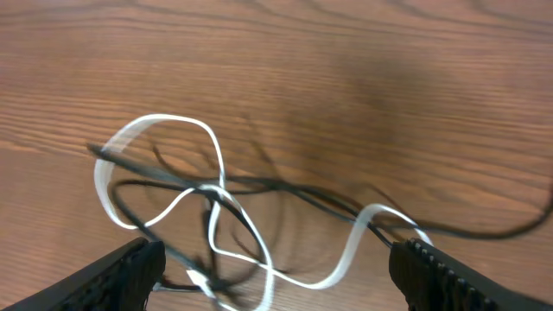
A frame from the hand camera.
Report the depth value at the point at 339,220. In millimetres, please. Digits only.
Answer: 277
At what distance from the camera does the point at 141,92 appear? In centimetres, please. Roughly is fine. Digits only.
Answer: 36
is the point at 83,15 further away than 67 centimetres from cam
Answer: Nope
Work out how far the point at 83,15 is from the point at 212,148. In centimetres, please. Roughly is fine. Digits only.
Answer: 32
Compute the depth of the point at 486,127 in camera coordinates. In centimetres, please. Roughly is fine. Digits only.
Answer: 28
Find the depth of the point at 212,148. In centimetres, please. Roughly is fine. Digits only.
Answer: 32
